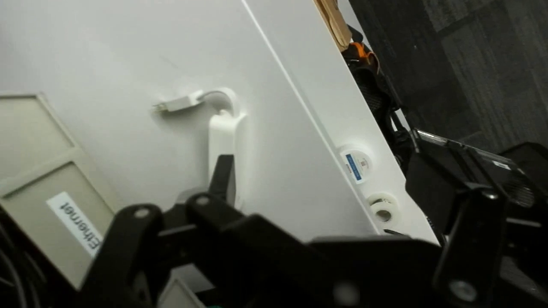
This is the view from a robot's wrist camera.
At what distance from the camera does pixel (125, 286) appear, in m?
about 0.075m
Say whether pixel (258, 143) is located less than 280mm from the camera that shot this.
yes
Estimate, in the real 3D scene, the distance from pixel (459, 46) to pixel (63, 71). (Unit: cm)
about 167.9cm
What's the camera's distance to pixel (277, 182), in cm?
about 21.1cm
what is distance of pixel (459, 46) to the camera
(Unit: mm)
about 1481mm
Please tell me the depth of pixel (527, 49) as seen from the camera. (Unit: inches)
about 55.4in
